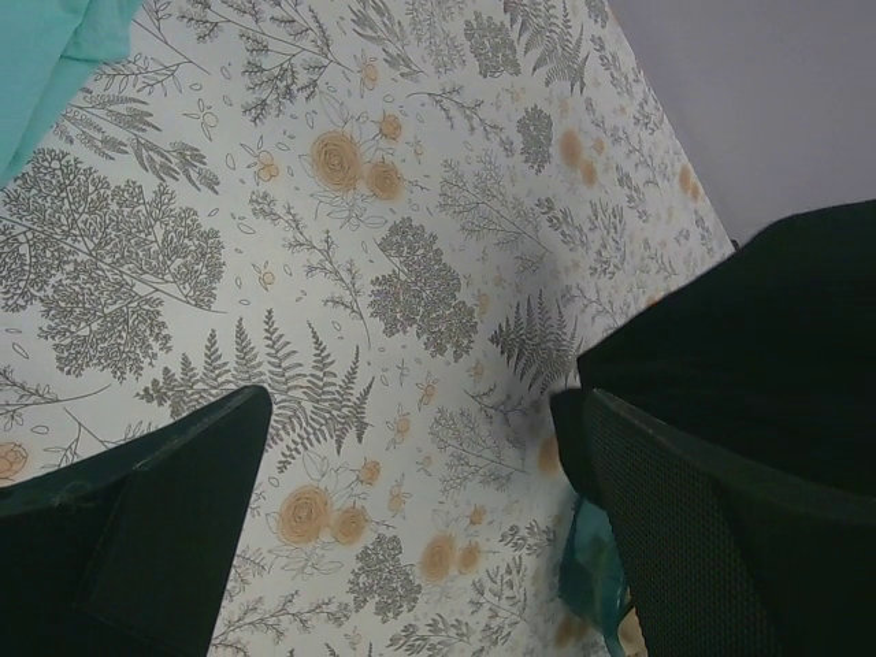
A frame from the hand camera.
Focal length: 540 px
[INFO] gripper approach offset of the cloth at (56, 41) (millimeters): 167
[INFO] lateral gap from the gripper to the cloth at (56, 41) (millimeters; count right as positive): -164
